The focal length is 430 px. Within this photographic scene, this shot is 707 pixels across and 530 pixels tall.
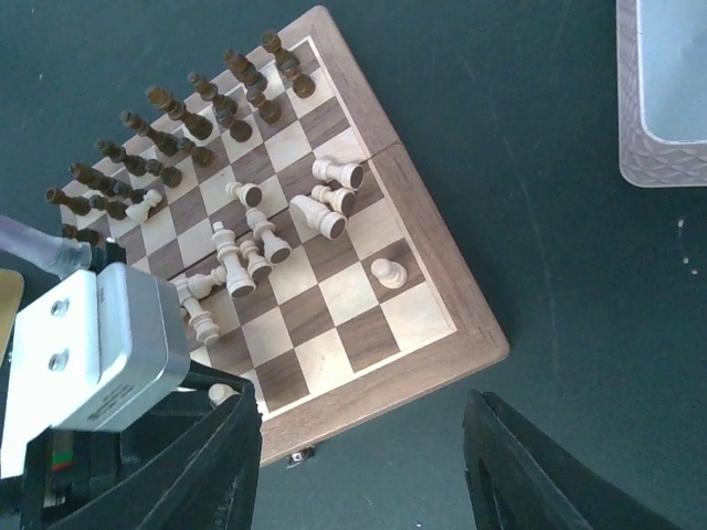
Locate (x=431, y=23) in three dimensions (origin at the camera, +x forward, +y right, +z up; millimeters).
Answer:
(313, 60, 177)

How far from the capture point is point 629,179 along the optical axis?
238 mm

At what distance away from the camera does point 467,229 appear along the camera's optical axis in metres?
0.269

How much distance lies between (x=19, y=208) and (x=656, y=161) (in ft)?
1.819

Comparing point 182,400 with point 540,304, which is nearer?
point 182,400

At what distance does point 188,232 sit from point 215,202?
0.101 feet

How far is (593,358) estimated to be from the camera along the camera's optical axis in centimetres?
22.9

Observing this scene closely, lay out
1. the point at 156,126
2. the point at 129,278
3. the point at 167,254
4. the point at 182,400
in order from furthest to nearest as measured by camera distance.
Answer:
1. the point at 156,126
2. the point at 167,254
3. the point at 182,400
4. the point at 129,278

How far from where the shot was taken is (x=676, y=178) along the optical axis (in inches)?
8.75

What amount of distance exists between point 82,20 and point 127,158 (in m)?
0.276

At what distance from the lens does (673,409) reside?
21.1 cm

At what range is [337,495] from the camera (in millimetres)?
262

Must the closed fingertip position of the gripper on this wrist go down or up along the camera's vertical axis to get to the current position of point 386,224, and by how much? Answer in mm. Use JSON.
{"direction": "up", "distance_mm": 59}

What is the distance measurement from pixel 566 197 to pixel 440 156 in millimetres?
82

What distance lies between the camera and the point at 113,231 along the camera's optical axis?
352 mm

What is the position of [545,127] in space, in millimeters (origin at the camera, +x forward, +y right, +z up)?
(266, 121, 86)

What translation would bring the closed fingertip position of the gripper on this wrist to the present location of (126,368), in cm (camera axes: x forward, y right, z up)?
(2.5, -6.5, 0.5)

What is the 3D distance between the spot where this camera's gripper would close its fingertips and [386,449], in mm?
180

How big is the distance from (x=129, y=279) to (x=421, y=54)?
0.863 ft

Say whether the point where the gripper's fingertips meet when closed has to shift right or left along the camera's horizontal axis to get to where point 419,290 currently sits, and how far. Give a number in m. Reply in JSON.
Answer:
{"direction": "right", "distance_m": 0.037}

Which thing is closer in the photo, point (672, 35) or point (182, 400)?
point (182, 400)

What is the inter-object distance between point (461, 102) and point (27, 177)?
45.3cm

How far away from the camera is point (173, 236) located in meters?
0.325

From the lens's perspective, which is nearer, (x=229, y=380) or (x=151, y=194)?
(x=229, y=380)

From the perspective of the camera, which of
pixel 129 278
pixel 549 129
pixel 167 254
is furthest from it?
pixel 167 254

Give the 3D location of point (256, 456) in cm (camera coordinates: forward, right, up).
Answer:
(9.5, -2.0, -4.2)

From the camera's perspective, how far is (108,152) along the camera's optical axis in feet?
1.064
